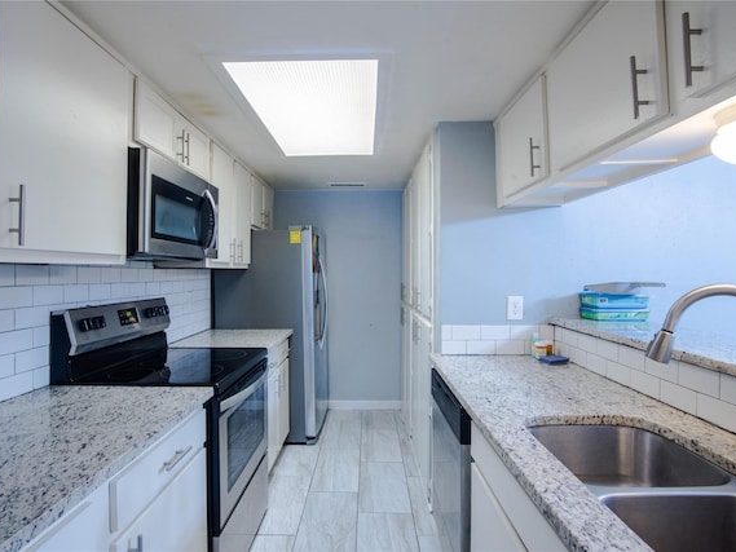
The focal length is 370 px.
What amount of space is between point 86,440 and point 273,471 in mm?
1801

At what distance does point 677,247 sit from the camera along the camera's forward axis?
1.96 m

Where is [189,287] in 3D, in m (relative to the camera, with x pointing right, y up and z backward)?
(-1.25, -0.08, -2.54)

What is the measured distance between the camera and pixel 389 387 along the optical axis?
3713mm

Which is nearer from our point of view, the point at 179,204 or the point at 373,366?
the point at 179,204

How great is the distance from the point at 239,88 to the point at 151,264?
3.67 ft

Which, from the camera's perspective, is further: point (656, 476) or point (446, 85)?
point (446, 85)

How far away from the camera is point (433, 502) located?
191cm

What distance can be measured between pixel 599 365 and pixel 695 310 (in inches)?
34.1

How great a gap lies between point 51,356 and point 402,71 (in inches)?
70.6

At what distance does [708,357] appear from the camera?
1.09 m

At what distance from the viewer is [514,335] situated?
1952 millimetres

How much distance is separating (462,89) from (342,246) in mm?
2222

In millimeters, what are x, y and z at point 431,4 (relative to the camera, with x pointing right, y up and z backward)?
(194, 835, -1132)

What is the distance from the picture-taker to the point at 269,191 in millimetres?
3487

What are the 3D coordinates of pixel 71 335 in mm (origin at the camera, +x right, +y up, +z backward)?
(-1169, -235, -1418)

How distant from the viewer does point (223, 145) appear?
232 cm

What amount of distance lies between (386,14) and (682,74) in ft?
2.70

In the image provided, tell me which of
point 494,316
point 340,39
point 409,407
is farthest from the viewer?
point 409,407

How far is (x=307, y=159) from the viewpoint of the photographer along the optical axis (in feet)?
8.75

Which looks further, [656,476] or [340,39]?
[340,39]

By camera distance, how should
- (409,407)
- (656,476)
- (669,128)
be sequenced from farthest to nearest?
(409,407) > (656,476) > (669,128)

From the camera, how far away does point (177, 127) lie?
1.77m
